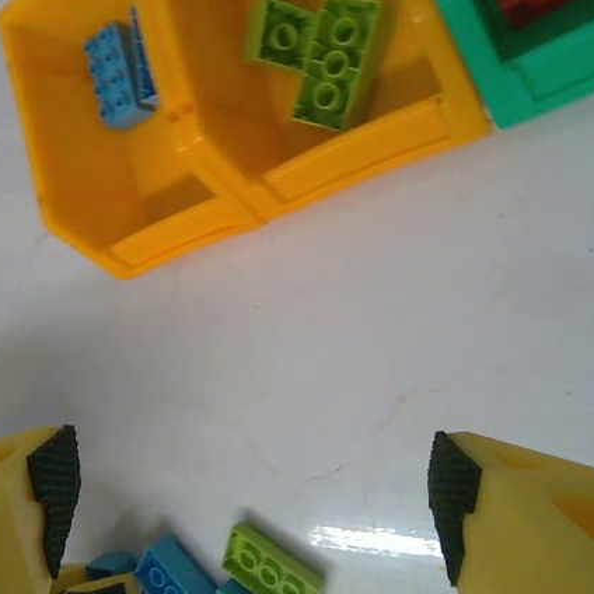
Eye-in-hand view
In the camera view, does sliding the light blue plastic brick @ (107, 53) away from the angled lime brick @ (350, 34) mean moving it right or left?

Left

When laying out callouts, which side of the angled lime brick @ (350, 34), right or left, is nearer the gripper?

Left

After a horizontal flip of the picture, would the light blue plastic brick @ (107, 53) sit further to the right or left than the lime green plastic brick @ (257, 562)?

Right

